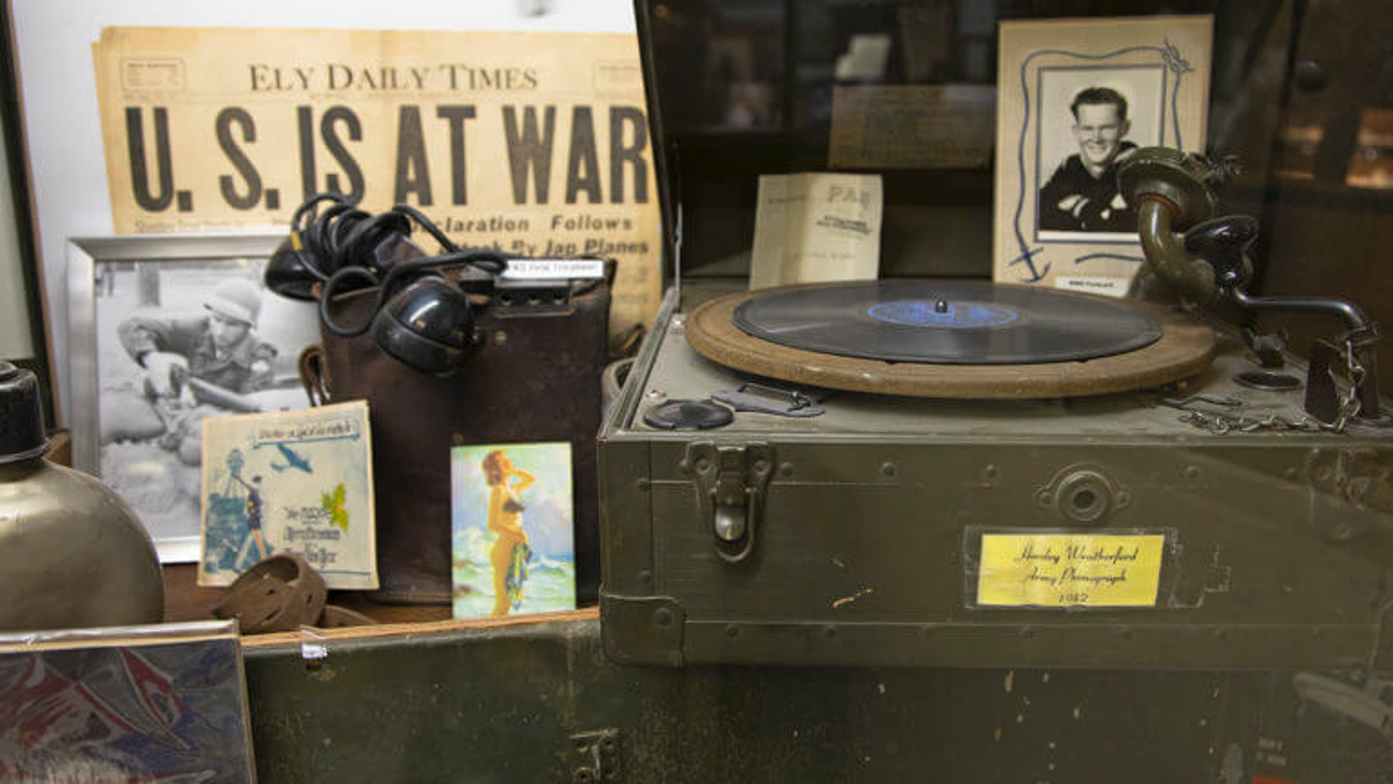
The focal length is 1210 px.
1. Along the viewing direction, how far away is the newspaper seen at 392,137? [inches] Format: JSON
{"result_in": 37.4}
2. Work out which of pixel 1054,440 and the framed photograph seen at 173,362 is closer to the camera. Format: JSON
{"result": "pixel 1054,440"}
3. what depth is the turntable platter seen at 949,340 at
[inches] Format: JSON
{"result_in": 26.2}
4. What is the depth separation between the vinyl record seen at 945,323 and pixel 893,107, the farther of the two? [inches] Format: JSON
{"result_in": 8.4}
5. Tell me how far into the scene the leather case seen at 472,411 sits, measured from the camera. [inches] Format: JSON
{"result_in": 31.9}
